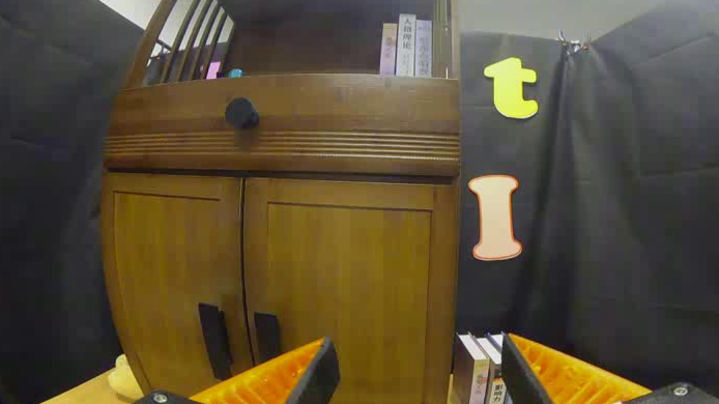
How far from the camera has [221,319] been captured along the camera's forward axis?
0.40 m

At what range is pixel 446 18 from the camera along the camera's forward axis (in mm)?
439

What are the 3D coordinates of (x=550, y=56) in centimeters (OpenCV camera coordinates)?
(65.4, -59.4, 92.0)

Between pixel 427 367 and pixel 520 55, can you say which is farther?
pixel 520 55

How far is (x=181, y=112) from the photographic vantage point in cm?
41.9

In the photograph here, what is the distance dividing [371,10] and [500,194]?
2.376 feet

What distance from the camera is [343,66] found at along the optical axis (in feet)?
2.40

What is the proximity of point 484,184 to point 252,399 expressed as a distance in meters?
1.00

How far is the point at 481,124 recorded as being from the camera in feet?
3.21

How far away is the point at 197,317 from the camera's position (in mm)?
418

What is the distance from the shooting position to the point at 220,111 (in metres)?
0.41

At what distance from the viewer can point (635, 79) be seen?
0.56 metres

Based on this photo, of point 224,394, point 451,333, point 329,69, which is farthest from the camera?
point 329,69

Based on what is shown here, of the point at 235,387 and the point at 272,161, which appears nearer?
the point at 235,387

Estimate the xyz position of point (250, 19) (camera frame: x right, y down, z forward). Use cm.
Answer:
(-32.6, -55.5, 74.4)

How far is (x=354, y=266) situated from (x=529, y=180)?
2.627 feet

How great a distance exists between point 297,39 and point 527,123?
76.6 centimetres
